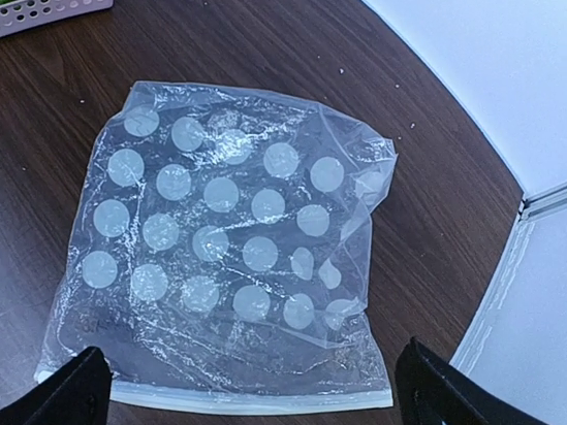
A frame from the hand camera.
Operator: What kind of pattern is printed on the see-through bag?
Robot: It has rows of pale, whitish polka dots.
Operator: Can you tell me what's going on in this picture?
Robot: A clear plastic bag with pale dots and a white strip along one edge lies on a dark wood-grain surface, with dark gripper tips at the bottom corners and white panels on the right.
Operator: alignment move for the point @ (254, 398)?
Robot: 3 mm right and 161 mm down
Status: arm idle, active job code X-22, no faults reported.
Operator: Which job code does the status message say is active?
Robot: The active job code is X-22.
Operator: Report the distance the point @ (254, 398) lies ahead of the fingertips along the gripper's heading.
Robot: ~88 mm
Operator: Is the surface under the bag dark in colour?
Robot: Yes, the surface under it is dark brown.
